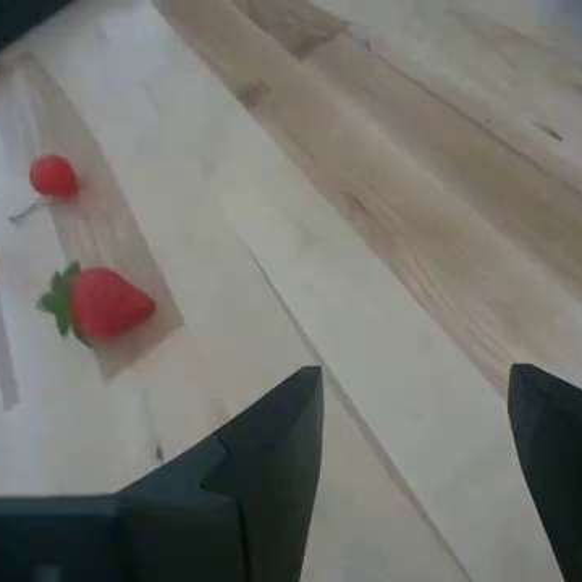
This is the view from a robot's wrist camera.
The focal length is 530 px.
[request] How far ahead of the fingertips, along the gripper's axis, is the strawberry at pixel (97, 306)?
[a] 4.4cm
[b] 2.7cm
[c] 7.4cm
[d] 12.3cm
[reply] [d] 12.3cm
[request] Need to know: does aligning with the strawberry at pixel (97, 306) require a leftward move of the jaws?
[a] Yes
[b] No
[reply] [a] Yes
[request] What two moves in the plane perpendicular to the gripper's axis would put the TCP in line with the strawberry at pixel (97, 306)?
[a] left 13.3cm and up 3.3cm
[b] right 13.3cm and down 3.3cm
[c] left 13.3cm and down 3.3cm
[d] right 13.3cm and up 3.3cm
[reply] [c] left 13.3cm and down 3.3cm
